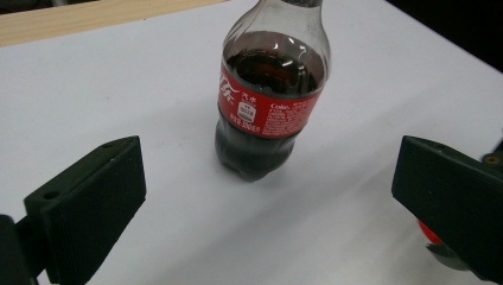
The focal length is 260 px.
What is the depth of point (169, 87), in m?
0.253
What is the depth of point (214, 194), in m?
0.198
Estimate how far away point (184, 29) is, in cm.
31.1
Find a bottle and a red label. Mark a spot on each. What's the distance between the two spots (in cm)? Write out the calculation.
Bottle: pixel (277, 48), depth ≈ 13.1 cm
Red label: pixel (271, 118), depth ≈ 14.3 cm
Gap across the image ≈ 3.5 cm
Depth gap = 14.3 − 13.1 = 1.2 cm
Total distance = √(gap across the image² + depth gap²) = √(3.5² + 1.2²) = 3.7 cm
